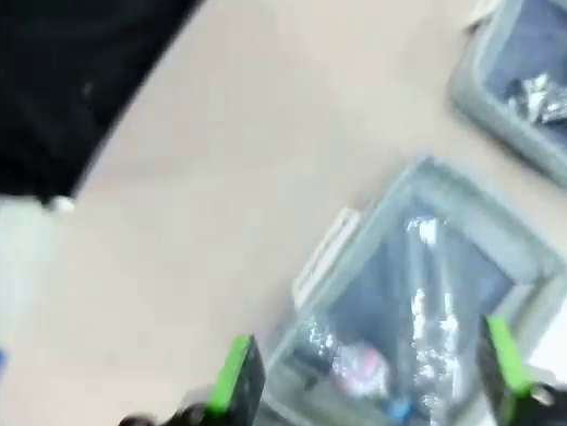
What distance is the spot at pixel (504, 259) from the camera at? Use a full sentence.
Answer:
Looking through the camera, the spot at pixel (504, 259) is about 15.2 inches away.
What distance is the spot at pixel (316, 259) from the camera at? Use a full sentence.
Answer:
Looking through the camera, the spot at pixel (316, 259) is about 16.2 inches away.
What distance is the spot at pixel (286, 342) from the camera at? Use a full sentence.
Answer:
Looking through the camera, the spot at pixel (286, 342) is about 13.1 inches away.
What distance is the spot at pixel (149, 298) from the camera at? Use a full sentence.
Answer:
Looking through the camera, the spot at pixel (149, 298) is about 18.4 inches away.
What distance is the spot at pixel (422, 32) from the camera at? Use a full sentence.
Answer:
Looking through the camera, the spot at pixel (422, 32) is about 16.7 inches away.
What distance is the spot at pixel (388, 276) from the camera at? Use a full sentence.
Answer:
Looking through the camera, the spot at pixel (388, 276) is about 16.5 inches away.
